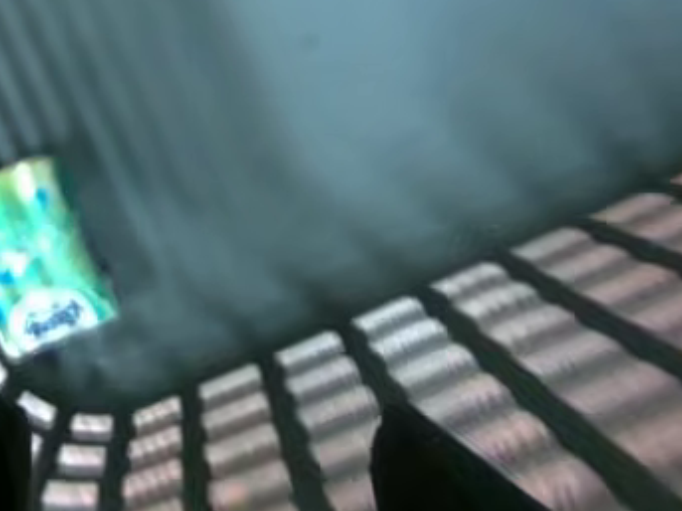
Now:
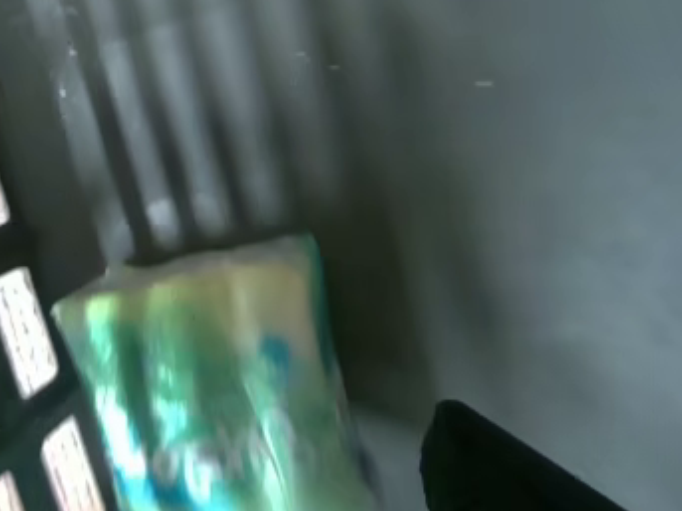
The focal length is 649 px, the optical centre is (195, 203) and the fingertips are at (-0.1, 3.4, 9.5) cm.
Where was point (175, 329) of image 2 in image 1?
out of view
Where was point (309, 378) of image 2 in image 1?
[59, 206]
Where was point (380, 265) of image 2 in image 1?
[92, 161]
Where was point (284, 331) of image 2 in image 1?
[44, 187]
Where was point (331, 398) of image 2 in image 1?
[72, 215]
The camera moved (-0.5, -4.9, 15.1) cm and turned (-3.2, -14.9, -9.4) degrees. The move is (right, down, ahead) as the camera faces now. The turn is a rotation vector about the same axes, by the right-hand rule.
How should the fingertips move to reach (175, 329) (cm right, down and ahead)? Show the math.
Same point in image 1: out of view, so can't triangulate
Depth by eye ~ 12.1 cm
Right of the camera = (x - centre x) * depth / focal length = (175 - 195) * 12.1 / 649 = -0.4 cm
Down from the camera = (y - centre y) * depth / focal length = (329 - 203) * 12.1 / 649 = 2.3 cm
From the fingertips = (right, down, depth) - fingertips = (-0.4, 2.3, 12.1) - (-0.1, 3.4, 9.5) = (-0.3, -1.1, 2.6) cm
Between the fingers? no
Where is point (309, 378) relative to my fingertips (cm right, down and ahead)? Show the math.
Same point in image 1: (59, 206)
Lens distortion: small
With the camera's turn undone = (59, 206) rotated by (3.2, 14.9, 9.4) degrees = (233, 162)
Disparity in y = 162 - 378 = -216 px
Pixels from centre = 162 - 203 = -41 px
Depth = (focal length * move down - pixels from centre * move ahead) / disparity = (649 * (-4.9) - (-41) * 15.1) / (-216) = (-3180.1 - (-619.1)) / (-216) = -2561 / (-216) = 11.9 cm
Right of the camera = (x - centre x) * depth / focal length = (309 - 195) * 11.9 / 649 = 2.1 cm
Down from the camera = (y - centre y) * depth / focal length = (378 - 203) * 11.9 / 649 = 3.2 cm
From the fingertips = (right, down, depth) - fingertips = (2.1, 3.2, 11.9) - (-0.1, 3.4, 9.5) = (2.2, -0.2, 2.4) cm
Between the fingers? no
